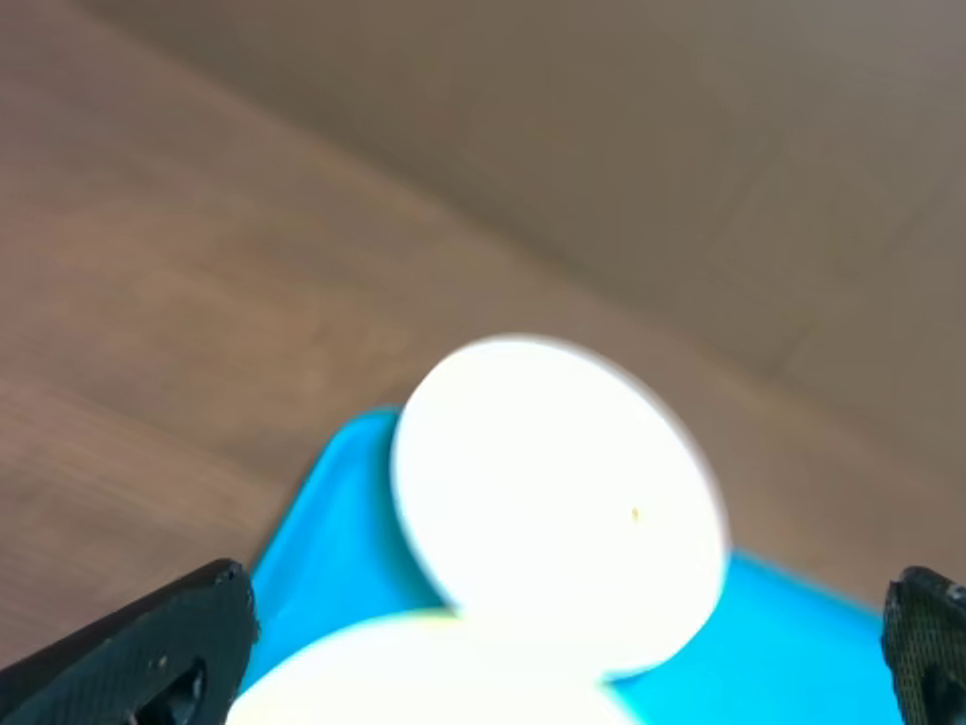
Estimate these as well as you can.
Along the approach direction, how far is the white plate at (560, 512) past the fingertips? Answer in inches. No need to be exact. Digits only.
8

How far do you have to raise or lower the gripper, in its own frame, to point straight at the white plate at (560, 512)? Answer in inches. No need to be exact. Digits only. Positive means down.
6

